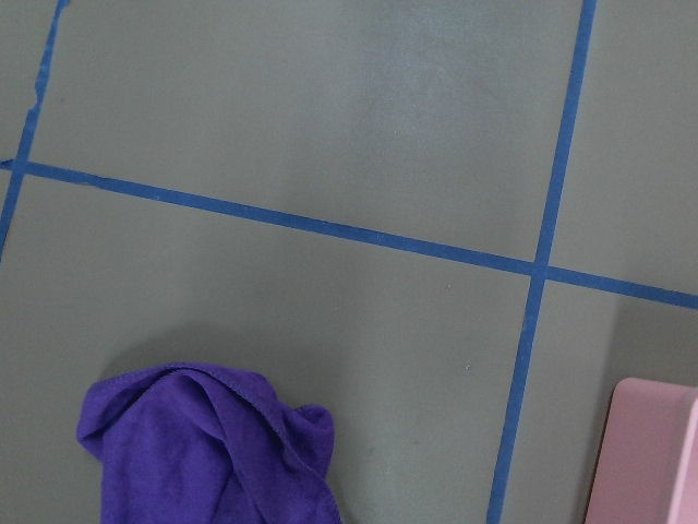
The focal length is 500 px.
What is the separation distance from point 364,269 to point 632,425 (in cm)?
20.1

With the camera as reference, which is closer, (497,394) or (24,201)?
(497,394)

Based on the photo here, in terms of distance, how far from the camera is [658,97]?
0.373m

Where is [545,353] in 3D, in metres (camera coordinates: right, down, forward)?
(0.141, 0.067, 0.363)

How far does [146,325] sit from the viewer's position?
0.377 meters

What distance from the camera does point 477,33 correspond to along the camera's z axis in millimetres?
382

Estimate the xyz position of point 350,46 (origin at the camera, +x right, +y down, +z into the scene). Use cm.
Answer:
(0.0, -16.3, 38.5)

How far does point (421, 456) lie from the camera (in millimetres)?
362

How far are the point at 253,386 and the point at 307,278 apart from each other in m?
0.086

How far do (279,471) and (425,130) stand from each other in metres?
0.267

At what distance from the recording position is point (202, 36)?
0.390 meters

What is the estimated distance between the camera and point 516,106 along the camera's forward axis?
0.377 m

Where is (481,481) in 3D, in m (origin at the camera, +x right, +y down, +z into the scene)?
(0.093, 0.158, 0.359)

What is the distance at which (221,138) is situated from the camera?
0.384 meters

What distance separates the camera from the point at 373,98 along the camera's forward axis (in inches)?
15.02

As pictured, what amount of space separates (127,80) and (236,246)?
156 millimetres

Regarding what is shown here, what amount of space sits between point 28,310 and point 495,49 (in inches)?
15.91

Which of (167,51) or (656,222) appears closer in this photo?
(656,222)

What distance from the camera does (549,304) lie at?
365 mm

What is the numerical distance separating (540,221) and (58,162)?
368mm
